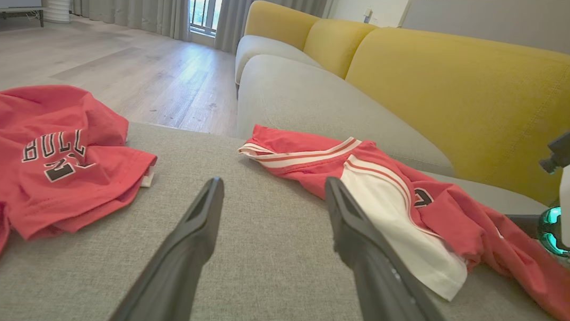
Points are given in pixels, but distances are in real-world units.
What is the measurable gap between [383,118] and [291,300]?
2.497ft

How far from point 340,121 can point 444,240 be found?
0.469 m

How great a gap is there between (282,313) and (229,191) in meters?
0.125

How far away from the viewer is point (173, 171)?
0.262 meters

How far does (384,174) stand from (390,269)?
0.213 metres

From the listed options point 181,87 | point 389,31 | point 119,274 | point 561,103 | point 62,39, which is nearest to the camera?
point 119,274

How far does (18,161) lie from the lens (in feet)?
0.617

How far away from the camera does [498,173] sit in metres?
0.685

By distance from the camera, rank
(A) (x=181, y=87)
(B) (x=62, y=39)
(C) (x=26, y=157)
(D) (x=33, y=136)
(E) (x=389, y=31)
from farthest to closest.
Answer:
(B) (x=62, y=39) → (A) (x=181, y=87) → (E) (x=389, y=31) → (D) (x=33, y=136) → (C) (x=26, y=157)

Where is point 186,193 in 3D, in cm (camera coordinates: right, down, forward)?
(-9.1, 3.0, 23.4)

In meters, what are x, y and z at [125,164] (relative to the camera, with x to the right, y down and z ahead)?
(-0.141, 0.004, 0.221)

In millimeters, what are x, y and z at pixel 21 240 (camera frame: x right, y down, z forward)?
(-172, 52, 153)

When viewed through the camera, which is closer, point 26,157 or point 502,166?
point 26,157

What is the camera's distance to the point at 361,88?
4.637ft

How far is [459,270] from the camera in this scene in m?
0.210

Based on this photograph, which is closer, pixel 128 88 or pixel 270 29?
pixel 128 88

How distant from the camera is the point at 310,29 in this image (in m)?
2.535

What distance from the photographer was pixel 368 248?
0.073 m

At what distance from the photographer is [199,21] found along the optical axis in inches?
130.28

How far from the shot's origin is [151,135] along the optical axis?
0.332 meters

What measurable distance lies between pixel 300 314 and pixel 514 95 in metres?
0.795

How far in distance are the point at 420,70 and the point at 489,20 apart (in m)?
0.461

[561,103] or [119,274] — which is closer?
[119,274]
